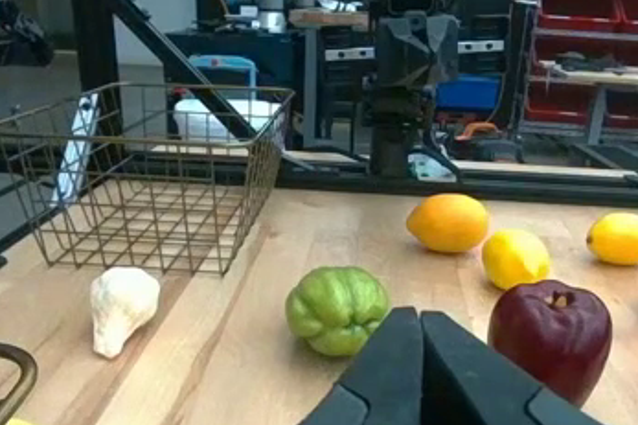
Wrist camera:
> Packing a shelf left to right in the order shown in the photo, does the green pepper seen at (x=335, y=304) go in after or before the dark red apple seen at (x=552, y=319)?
before
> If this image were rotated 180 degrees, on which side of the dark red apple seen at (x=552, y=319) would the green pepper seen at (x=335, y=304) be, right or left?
right
